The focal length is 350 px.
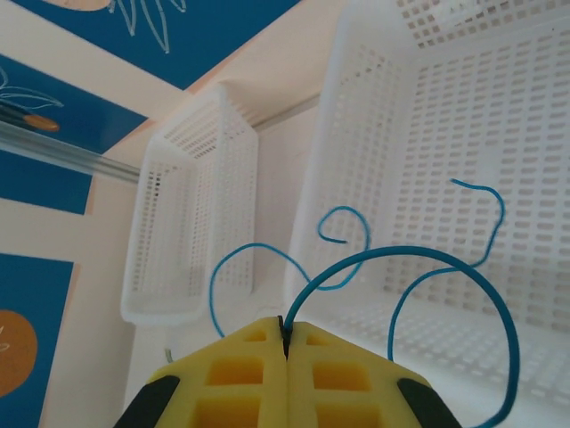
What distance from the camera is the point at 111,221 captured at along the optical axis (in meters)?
0.838

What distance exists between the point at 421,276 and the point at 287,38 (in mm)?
323

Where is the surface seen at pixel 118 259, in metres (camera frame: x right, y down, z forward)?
(-0.393, 0.108, 0.834)

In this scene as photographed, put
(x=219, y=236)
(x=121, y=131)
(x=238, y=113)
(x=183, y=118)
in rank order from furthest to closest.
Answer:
(x=121, y=131)
(x=183, y=118)
(x=238, y=113)
(x=219, y=236)

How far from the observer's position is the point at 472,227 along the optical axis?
316mm

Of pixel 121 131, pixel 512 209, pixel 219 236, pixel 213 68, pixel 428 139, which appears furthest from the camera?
pixel 121 131

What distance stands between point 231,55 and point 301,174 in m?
0.187

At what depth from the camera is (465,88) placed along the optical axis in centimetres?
35.1

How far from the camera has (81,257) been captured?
0.778m

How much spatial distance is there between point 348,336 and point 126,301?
1.425 ft

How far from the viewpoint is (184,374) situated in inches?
2.55

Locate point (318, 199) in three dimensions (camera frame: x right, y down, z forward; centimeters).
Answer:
(3.4, -1.4, 33.9)

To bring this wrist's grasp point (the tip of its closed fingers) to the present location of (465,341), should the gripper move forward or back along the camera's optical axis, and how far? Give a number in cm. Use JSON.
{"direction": "forward", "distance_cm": 16.9}

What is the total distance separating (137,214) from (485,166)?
54.8 centimetres

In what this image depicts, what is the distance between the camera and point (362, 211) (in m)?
0.369

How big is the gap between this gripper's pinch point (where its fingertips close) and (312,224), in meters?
0.244

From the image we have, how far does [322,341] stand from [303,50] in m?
0.444

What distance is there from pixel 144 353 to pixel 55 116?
0.493m

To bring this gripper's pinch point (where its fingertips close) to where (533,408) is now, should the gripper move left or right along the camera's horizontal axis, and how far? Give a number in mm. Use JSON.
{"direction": "right", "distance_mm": 131}

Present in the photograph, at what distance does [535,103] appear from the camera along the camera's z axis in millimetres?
302

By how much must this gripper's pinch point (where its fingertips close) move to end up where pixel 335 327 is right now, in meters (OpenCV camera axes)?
(0.042, 0.062, 0.200)

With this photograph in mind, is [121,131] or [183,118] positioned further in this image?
[121,131]

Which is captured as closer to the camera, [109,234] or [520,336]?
[520,336]

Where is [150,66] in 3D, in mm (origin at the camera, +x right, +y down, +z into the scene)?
(-192, -213, 502)

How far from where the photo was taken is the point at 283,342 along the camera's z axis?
0.254 feet

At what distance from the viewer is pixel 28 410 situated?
0.671 m

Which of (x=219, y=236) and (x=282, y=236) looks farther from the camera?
(x=282, y=236)
